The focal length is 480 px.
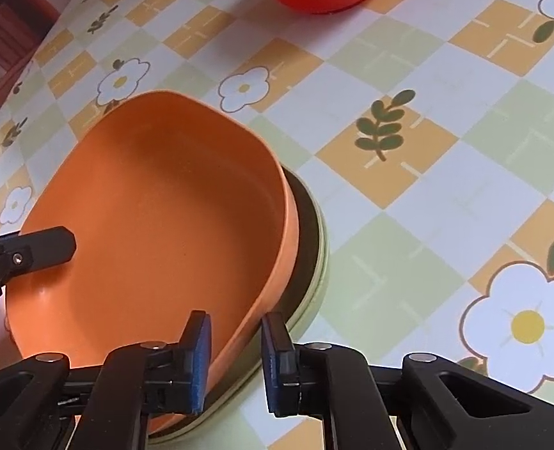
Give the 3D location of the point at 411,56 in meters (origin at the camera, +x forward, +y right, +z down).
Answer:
(0.275, 0.085, -0.103)

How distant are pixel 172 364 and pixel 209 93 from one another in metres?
0.270

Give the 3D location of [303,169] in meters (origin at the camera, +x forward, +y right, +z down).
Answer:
(0.267, 0.015, -0.031)

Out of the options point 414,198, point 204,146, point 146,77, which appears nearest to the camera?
point 204,146

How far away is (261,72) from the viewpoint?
323mm

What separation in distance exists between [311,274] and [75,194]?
119 millimetres

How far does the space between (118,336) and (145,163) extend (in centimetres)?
8.2

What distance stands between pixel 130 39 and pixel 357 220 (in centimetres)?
32.8

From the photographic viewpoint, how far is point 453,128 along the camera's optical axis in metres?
0.239

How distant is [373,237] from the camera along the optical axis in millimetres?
228

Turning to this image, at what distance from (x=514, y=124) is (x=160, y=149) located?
0.180 m

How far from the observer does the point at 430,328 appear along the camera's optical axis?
0.638 feet

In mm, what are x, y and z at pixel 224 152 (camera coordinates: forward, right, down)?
(196, -22, -30)

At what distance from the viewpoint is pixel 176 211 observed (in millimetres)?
204

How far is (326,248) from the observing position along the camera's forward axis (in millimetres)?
233

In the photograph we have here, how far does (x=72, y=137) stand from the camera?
38.6 centimetres

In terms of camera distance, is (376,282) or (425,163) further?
(425,163)

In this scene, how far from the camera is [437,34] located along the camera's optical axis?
275 millimetres

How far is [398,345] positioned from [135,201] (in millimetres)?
135

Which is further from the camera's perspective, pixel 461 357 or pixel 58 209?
pixel 58 209

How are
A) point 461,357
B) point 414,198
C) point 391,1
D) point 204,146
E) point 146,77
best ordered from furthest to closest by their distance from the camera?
point 146,77
point 391,1
point 414,198
point 204,146
point 461,357

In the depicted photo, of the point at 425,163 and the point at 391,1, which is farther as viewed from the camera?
the point at 391,1

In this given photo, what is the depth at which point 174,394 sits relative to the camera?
0.090 meters
